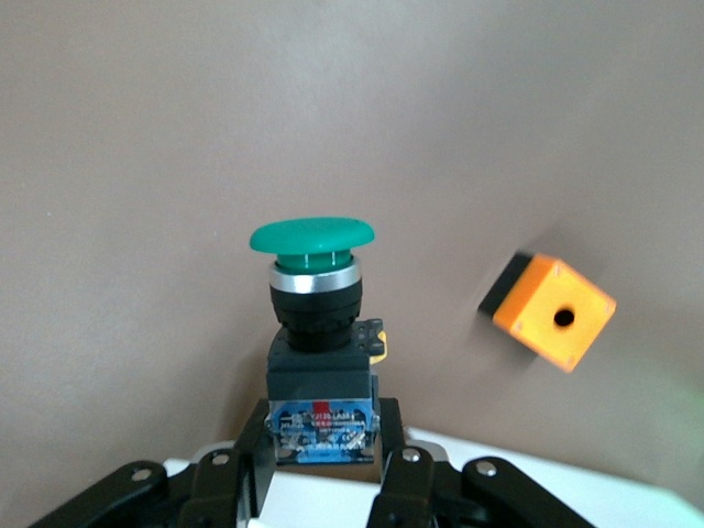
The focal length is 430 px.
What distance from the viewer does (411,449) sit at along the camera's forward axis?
0.118 m

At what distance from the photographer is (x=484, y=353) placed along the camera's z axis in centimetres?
43.2

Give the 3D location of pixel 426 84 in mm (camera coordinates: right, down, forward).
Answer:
(62, -158, 369)

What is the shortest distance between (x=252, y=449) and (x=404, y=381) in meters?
0.314

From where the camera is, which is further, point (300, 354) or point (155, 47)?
point (155, 47)

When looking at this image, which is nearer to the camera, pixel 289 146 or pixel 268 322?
pixel 289 146

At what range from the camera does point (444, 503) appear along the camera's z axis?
4.11 inches

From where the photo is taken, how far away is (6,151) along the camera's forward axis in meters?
0.323

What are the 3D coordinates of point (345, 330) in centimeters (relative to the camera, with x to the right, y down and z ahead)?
(-0.3, 2.1, 14.1)

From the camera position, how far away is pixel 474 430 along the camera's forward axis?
449 millimetres

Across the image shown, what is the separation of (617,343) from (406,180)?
0.299m

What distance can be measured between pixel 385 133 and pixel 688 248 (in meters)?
0.353

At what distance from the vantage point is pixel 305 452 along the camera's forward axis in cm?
13.9

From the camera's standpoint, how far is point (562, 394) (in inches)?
18.10

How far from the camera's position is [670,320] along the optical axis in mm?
466

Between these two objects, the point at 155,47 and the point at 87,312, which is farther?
the point at 87,312

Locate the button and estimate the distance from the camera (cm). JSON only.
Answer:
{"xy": [315, 331], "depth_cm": 13.3}

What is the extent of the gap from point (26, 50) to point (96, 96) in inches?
2.08
